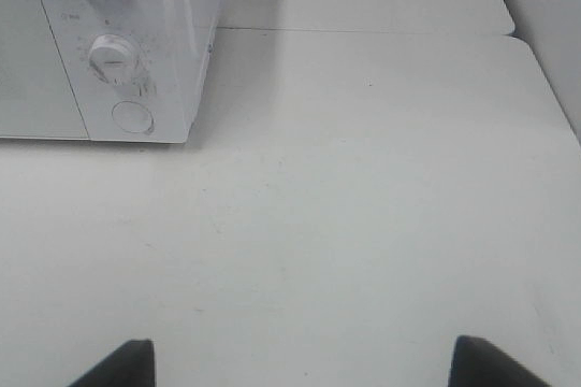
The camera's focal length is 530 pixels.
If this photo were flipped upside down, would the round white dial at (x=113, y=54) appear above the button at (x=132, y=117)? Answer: No
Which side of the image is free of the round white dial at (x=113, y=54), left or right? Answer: Right
